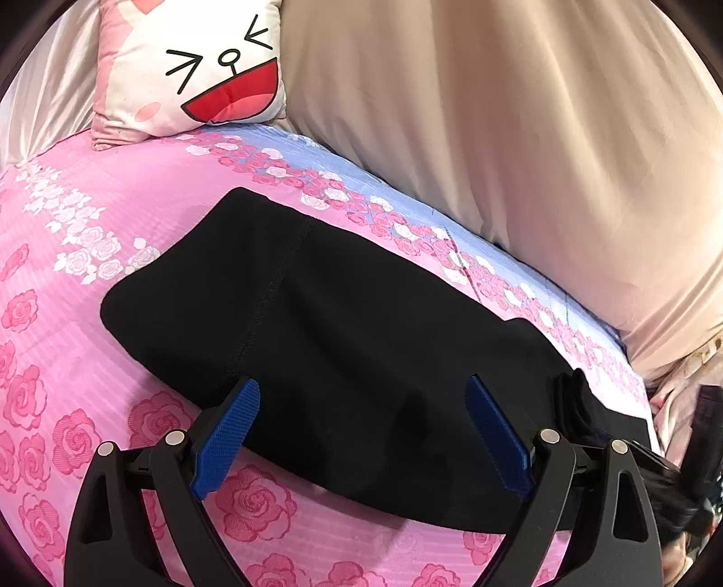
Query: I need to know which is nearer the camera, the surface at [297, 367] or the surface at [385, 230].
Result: the surface at [297, 367]
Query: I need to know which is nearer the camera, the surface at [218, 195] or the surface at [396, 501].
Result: the surface at [396, 501]
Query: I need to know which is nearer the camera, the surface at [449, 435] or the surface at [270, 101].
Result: the surface at [449, 435]
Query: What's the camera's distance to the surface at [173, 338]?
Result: ~11.6 cm
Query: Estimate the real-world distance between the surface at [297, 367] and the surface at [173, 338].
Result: ~6.7 cm
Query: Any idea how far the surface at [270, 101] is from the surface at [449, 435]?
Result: ~54.7 cm
